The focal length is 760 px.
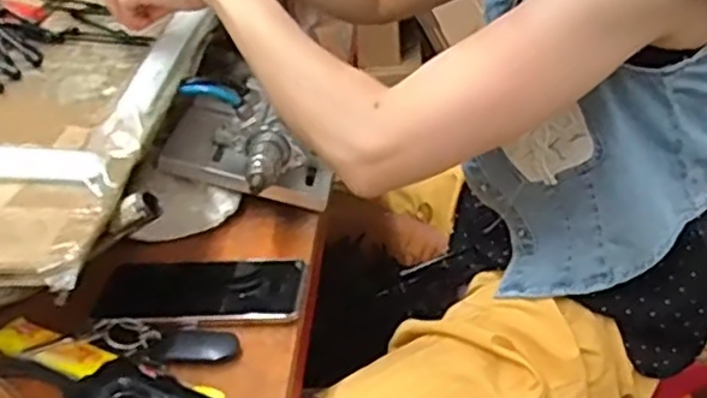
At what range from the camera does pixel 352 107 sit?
564 millimetres

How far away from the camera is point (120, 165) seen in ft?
1.885

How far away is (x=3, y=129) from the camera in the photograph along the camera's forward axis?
625 millimetres

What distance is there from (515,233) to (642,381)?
0.202 metres

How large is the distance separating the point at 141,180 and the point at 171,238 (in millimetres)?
63

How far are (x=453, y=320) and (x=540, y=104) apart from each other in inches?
8.74

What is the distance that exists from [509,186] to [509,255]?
115 millimetres

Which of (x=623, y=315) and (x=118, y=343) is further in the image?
(x=623, y=315)

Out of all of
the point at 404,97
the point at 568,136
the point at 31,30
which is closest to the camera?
the point at 404,97

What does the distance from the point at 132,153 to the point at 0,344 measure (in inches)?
6.81

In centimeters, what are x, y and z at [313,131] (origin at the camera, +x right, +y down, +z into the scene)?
(-2.9, -5.1, 58.2)

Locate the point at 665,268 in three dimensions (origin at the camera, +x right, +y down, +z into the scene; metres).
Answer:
(0.295, 0.066, 0.696)

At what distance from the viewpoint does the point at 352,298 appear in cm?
88.6

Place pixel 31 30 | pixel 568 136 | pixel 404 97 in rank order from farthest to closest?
pixel 31 30
pixel 568 136
pixel 404 97

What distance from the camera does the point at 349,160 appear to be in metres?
0.565

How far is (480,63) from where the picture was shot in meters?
0.545

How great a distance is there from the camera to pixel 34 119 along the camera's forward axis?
634 millimetres

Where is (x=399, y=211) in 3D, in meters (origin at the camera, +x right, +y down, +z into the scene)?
(0.065, 0.017, 1.036)

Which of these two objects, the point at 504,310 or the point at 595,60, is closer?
the point at 595,60

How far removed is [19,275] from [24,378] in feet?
0.382

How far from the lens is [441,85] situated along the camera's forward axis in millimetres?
551

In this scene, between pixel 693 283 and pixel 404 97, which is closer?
pixel 404 97

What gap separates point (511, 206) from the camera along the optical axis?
0.739 metres
